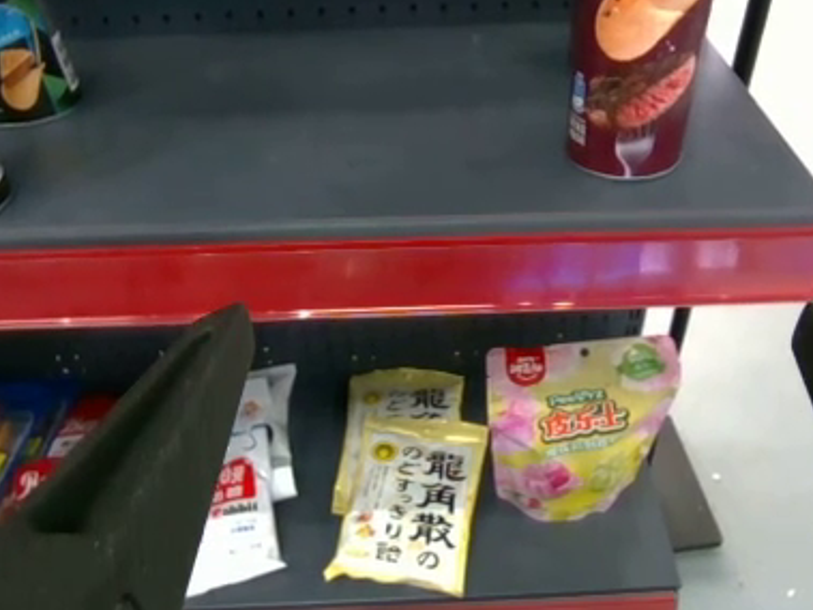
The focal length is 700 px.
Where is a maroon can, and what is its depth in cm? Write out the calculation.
Position in the image: (636, 71)
Endpoints: (572, 61), (693, 76)
Span in pixels = sqrt((693 - 572)^2 + (76 - 61)^2) = 122 px
Real span: about 6.2 cm
Distance from the camera = focal length * real span / span in pixels = 700 * 6.2 / 122 = 35.6 cm
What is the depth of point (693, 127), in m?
0.434
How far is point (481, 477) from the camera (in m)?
0.793
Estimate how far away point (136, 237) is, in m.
0.351
